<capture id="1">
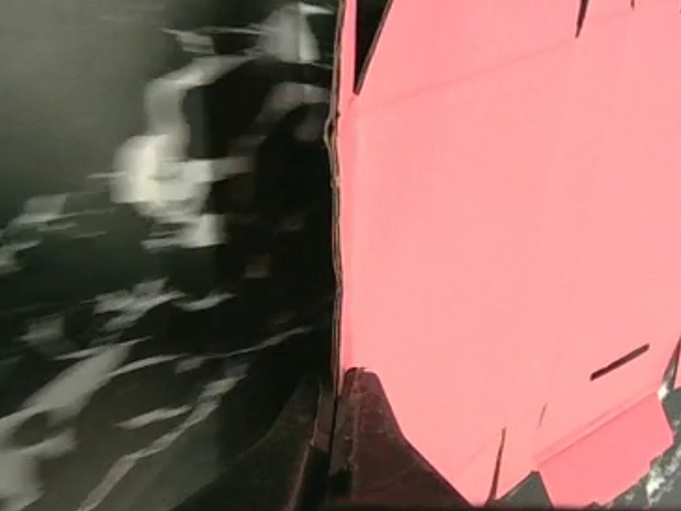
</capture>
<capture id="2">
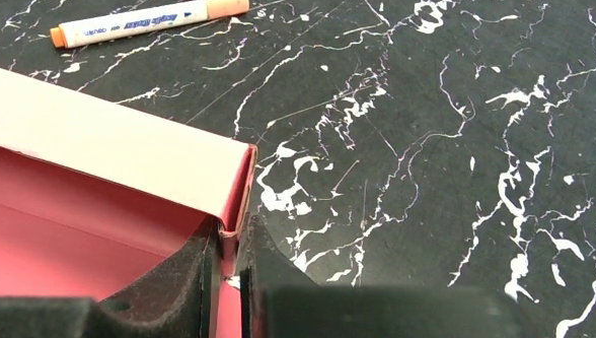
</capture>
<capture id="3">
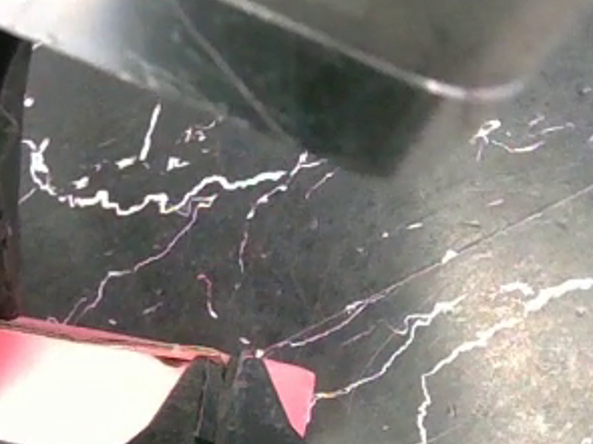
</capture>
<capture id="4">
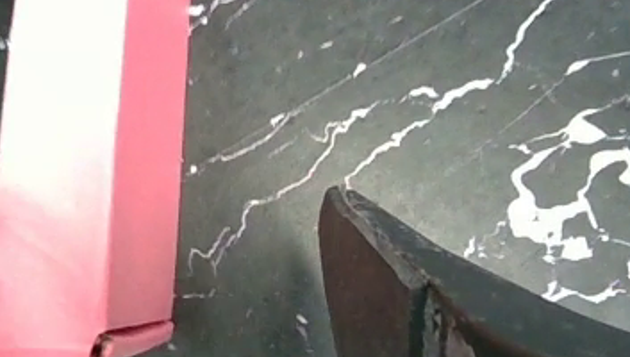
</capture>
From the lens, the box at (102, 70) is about 6.1 inches away.
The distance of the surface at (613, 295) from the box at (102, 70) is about 6.2 inches.
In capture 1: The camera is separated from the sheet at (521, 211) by 7.8 inches.
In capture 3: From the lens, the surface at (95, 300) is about 10.0 inches away.
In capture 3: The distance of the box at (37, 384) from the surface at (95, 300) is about 3.4 inches.
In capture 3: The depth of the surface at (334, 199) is 9.8 inches.
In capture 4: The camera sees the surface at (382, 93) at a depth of 9.4 inches.
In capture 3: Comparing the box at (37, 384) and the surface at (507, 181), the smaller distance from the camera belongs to the box at (37, 384).
